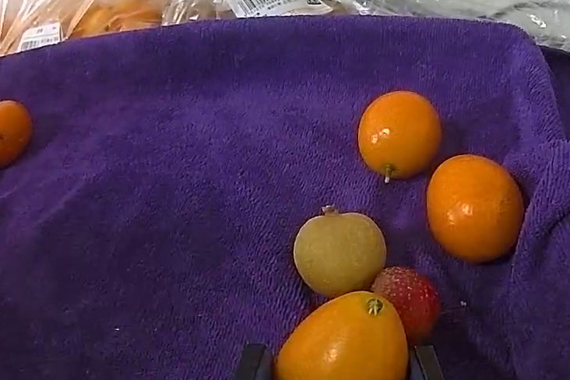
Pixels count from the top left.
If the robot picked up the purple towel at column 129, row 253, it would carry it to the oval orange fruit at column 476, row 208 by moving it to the right in the frame.
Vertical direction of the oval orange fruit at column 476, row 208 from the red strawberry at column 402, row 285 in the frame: up
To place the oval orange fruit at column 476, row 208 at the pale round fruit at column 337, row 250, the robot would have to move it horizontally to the left in the image.
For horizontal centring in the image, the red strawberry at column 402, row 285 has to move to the left.
